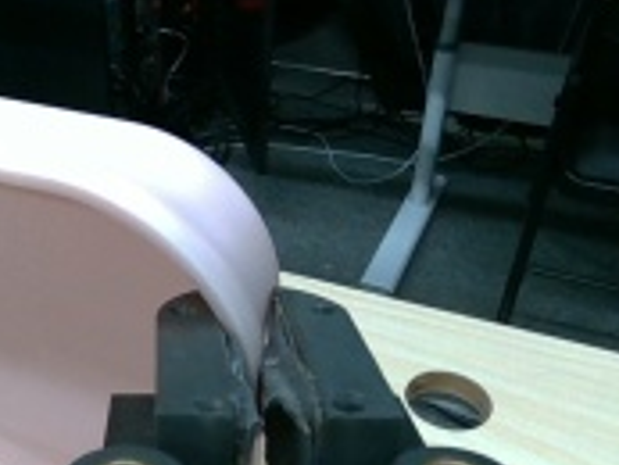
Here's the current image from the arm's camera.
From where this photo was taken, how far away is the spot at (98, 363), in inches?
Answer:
6.3 inches, roughly.
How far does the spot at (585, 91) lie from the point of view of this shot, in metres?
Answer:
It's roughly 1.219 metres from the lens.
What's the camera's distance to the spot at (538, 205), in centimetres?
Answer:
Roughly 130.3 centimetres.
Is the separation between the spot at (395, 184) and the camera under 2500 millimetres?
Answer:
yep
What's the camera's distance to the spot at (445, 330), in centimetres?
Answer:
That's 53.1 centimetres.
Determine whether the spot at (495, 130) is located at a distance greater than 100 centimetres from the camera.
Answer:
yep
